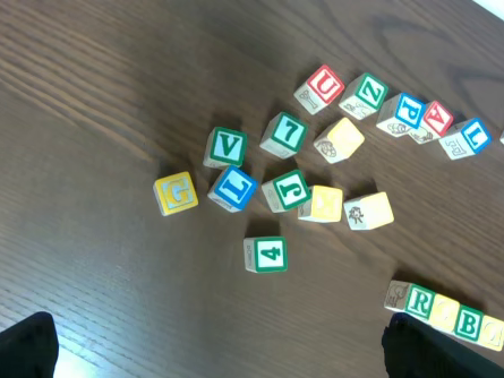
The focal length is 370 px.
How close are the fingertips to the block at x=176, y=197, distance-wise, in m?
About 0.220 metres from the block at x=176, y=197.
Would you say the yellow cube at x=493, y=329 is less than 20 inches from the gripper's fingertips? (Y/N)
Y
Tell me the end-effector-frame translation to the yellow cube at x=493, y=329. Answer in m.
You'd move 0.280 metres to the right, 0.205 metres down and 0.206 metres forward.
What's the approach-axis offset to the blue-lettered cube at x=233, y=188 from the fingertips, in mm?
Something like 224 millimetres.
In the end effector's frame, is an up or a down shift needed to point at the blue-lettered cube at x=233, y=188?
It's down.
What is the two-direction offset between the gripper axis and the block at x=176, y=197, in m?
In the end effector's frame, pointing the fingers straight at the block at x=176, y=197 calls for a shift of 0.035 metres to the left and 0.059 metres down.
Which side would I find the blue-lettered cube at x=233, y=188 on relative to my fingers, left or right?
Right!
